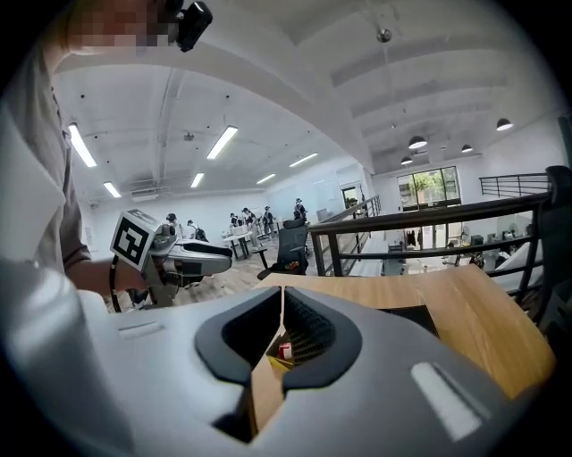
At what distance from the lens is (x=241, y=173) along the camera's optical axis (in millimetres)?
6567

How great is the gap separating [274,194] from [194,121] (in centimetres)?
438.5

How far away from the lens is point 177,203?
4.793 m

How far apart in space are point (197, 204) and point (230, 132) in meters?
4.432

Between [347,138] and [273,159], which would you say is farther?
[273,159]

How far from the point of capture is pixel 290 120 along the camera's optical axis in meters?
3.351

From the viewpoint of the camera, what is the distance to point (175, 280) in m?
0.183

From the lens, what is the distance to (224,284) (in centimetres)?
275.7

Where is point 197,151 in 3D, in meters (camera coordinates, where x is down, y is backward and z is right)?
(-2.331, -3.569, -2.817)

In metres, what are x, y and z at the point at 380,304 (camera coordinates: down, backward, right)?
(0.306, -0.402, 0.359)

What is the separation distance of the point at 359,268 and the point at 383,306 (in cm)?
167.9

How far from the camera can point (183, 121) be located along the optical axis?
217.0cm

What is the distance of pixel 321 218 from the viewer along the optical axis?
8.387 feet

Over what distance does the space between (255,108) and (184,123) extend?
1.696 m

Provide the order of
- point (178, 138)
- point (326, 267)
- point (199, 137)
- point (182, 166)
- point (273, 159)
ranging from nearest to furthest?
1. point (326, 267)
2. point (178, 138)
3. point (199, 137)
4. point (182, 166)
5. point (273, 159)

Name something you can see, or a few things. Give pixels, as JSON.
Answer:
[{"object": "bottle", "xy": [284, 351]}]

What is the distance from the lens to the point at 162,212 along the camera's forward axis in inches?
171.21

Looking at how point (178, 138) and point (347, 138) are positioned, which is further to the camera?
point (178, 138)
